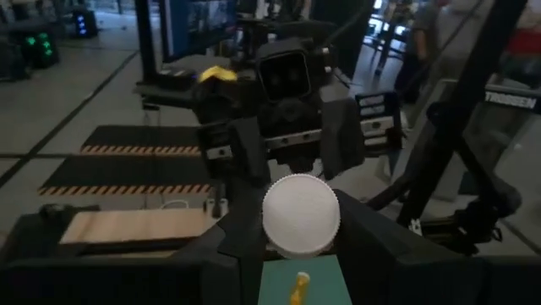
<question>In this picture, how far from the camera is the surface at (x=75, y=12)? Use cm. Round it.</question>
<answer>411cm</answer>
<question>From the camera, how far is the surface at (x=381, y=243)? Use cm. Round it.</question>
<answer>6cm</answer>
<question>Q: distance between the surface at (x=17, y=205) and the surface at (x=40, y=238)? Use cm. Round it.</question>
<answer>151cm</answer>
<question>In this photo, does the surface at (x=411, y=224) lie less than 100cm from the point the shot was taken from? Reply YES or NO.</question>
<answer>YES</answer>
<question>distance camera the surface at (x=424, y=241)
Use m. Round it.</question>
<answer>0.06m</answer>
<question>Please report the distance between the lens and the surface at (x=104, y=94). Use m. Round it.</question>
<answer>3.01m</answer>
